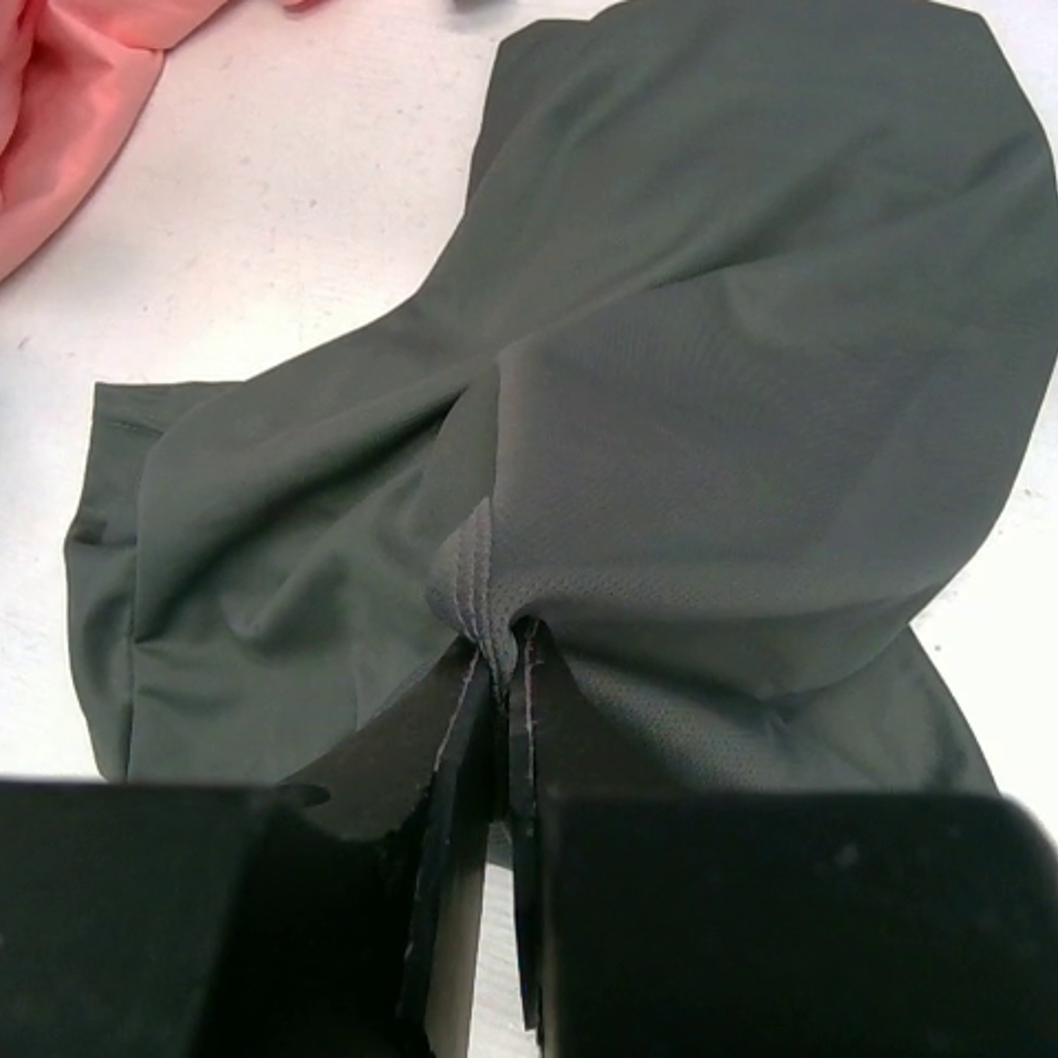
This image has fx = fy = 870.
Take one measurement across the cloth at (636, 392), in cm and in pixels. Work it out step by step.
Real size ≈ 34.5 cm
Opposite edges: (99, 389), (1040, 396)
Size in pixels = sqrt((1040 - 99)^2 + (396 - 389)^2) = 941 px
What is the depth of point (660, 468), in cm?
25.0
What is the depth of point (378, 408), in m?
0.273
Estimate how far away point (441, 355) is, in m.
0.293
